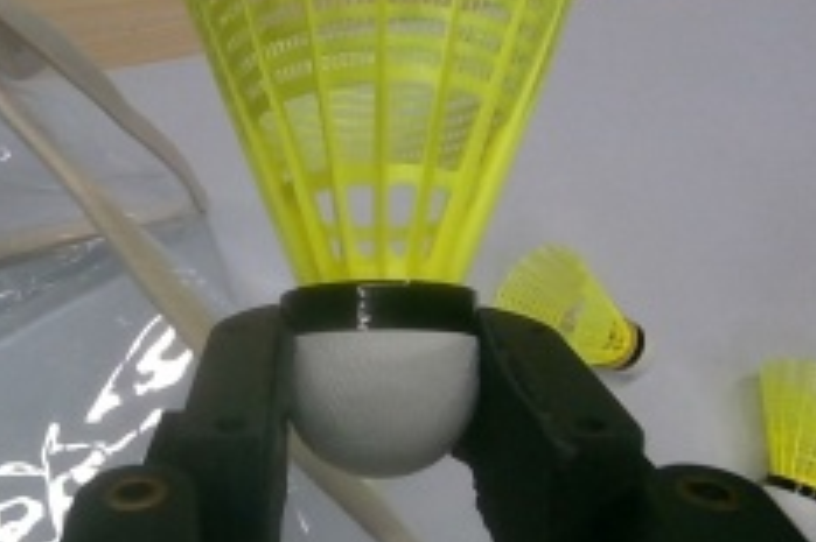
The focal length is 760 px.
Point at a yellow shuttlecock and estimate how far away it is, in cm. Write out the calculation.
Position in the image: (548, 291)
Endpoints: (516, 266), (643, 347)
Size in pixels = √((643 − 516)² + (347 − 266)²) = 151 px
True size ≈ 7.3 cm
Depth = focal length × true size ÷ size in pixels = 760 × 7.3 ÷ 151 = 36.7 cm
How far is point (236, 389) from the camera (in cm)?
8.6
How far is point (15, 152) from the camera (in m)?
0.36
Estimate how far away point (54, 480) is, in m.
0.32
